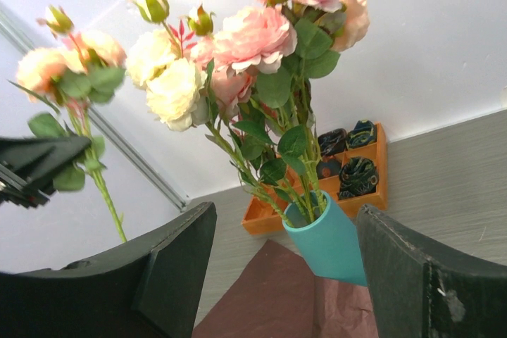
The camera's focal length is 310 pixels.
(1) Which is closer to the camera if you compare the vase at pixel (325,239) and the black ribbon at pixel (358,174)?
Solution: vase
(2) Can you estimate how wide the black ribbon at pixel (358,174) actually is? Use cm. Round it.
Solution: 8
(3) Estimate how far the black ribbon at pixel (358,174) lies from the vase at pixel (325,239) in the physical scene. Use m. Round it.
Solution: 0.27
